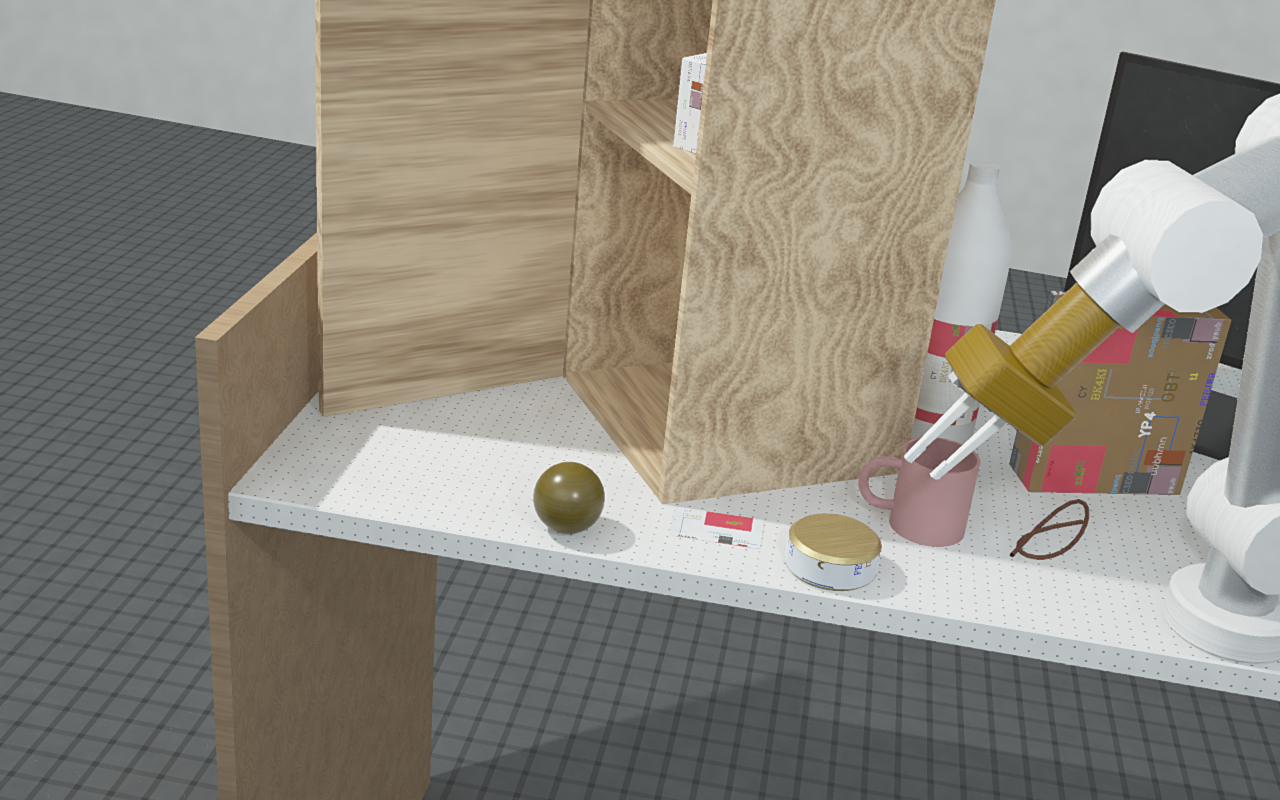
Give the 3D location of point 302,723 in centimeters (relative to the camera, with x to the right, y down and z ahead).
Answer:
(-39.2, 37.5, 168.0)

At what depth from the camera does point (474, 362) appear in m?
1.57

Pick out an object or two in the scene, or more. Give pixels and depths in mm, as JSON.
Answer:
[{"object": "mug", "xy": [925, 497], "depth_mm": 1360}]

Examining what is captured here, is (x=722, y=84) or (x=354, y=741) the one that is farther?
(x=354, y=741)

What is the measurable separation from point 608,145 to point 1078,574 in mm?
643

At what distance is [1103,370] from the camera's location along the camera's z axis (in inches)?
56.64

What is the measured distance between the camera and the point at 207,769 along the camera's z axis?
2.38m

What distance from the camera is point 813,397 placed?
141.8cm

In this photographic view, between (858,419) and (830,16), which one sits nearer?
(830,16)

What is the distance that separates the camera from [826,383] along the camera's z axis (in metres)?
1.42

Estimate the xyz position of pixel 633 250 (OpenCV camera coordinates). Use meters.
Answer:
(-0.007, -0.165, 1.596)

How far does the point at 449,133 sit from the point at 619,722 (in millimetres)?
1426

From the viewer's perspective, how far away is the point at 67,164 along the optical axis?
16.420 ft

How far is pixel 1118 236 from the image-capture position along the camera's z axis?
1062 millimetres

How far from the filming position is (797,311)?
1.36m

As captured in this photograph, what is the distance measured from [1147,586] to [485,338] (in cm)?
71.6

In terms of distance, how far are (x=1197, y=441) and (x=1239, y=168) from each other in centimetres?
62.7

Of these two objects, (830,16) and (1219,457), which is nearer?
(830,16)
